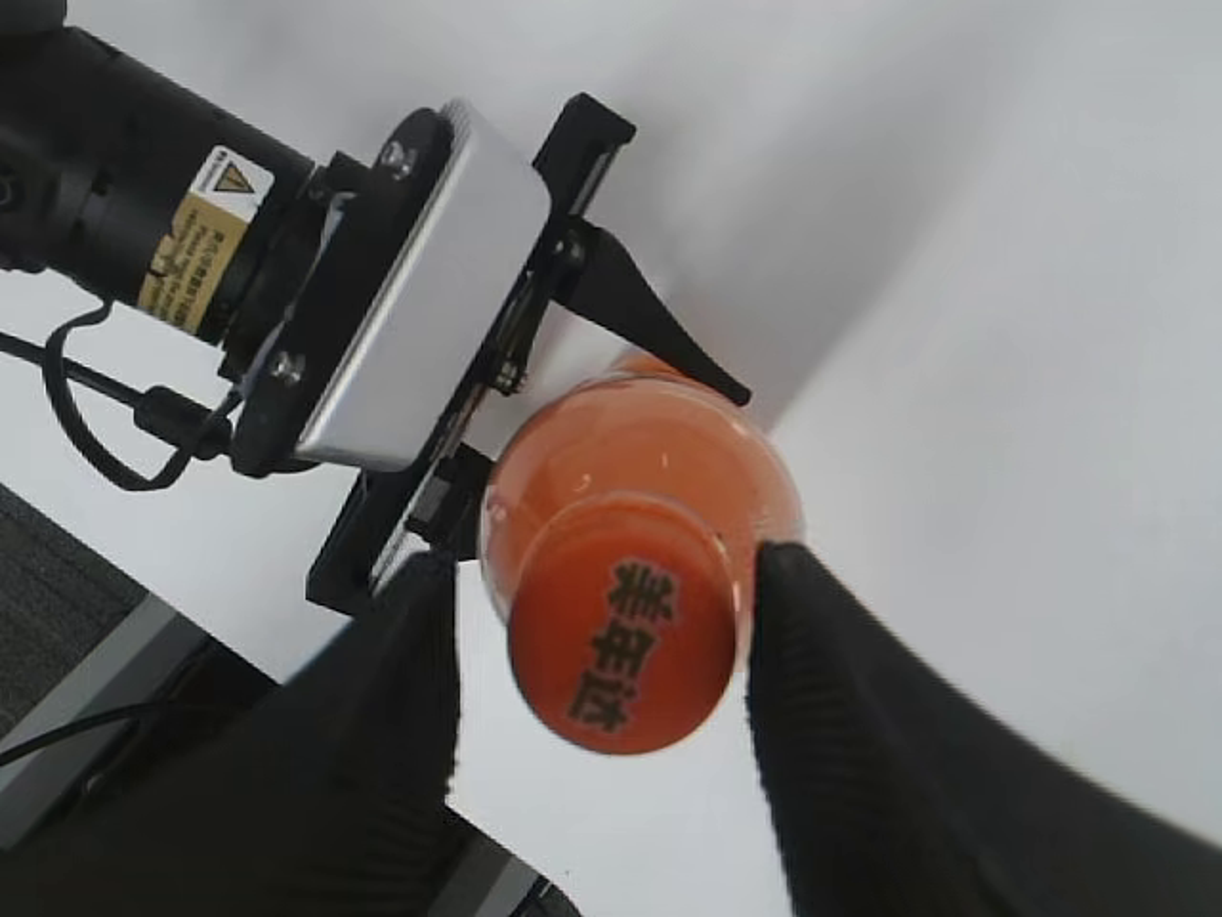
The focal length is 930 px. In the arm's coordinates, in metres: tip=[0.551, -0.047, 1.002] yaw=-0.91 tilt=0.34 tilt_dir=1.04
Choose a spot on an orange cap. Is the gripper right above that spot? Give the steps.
Orange cap: pixel (621, 619)
Where the gripper would land: (606, 619)
Gap right in the image ~ 0.003 m
Gap up in the image ~ 0.003 m
Image right, in the arm's axes = (cos(yaw), sin(yaw)) = (cos(-0.91), sin(-0.91)) = (0.614, -0.790)
Image up, in the arm's axes = (-sin(yaw), cos(yaw)) = (0.790, 0.614)
Move = gap right * image right + gap up * image up = 0.003 * (0.614, -0.790) + 0.003 * (0.790, 0.614) = (0.004, -0.001) m
Target = tip + move = (0.551, -0.047) + (0.004, -0.001) = (0.555, -0.048) m
Distance to move = sqrt(0.004**2 + (-0.001)**2) = 0.004 m
Lined up (within 0.02 m)? 0.004 < 0.02, so yes
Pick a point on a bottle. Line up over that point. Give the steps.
Bottle: pixel (634, 497)
Where the gripper would land: (606, 619)
Gap right in the image ~ 0.004 m
Gap up in the image ~ 0.016 m
Image right, in the arm's axes = (cos(yaw), sin(yaw)) = (cos(-0.91), sin(-0.91)) = (0.614, -0.790)
Image up, in the arm's axes = (-sin(yaw), cos(yaw)) = (0.790, 0.614)
Move = gap right * image right + gap up * image up = 0.004 * (0.614, -0.790) + 0.016 * (0.790, 0.614) = (0.015, 0.007) m
Target = tip + move = (0.551, -0.047) + (0.015, 0.007) = (0.566, -0.040) m
Distance to move = sqrt(0.015**2 + 0.007**2) = 0.017 m
Lined up before the move (within 0.02 m)? 0.017 < 0.02, so yes
